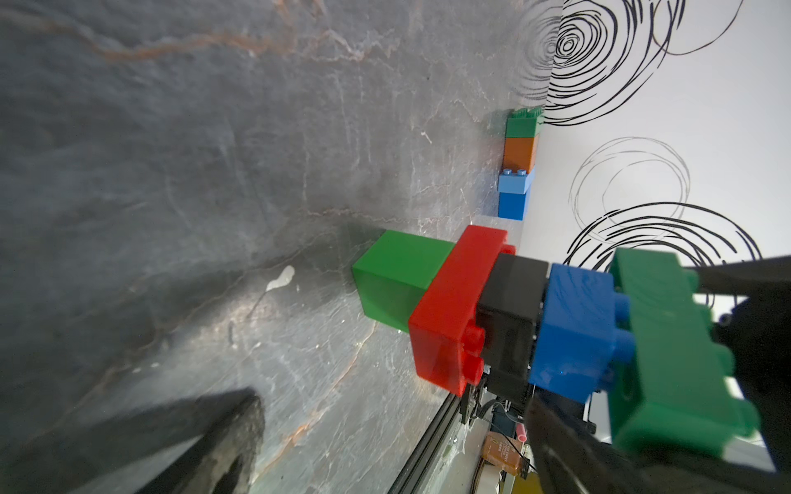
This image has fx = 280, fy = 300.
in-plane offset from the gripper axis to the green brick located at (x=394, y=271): Right 0.1 centimeters, up 2.6 centimeters.
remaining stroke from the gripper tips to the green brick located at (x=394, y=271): 4.1 centimeters.
